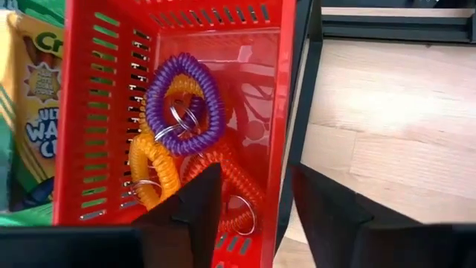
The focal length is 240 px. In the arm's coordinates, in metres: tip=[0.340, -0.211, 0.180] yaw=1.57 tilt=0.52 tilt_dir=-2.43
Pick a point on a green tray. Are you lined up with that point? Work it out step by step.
Green tray: pixel (33, 217)
Where the gripper would land: (302, 151)
Gap right in the image ≈ -0.214 m
Gap up in the image ≈ -0.054 m
Image right, in the arm's axes = (cos(yaw), sin(yaw)) = (cos(1.57), sin(1.57)) = (0.001, 1.000)
Image up, in the arm's axes = (-sin(yaw), cos(yaw)) = (-1.000, 0.001)
Move = gap right × image right + gap up × image up = -0.214 × (0.001, 1.000) + (-0.054) × (-1.000, 0.001) = (0.054, -0.214) m
Target = tip + move = (0.340, -0.211) + (0.054, -0.214) = (0.394, -0.425) m
Distance to move = √(0.054² + (-0.214)²) = 0.221 m
Lined up (within 0.02 m)? 0.221 ≥ 0.02, so no
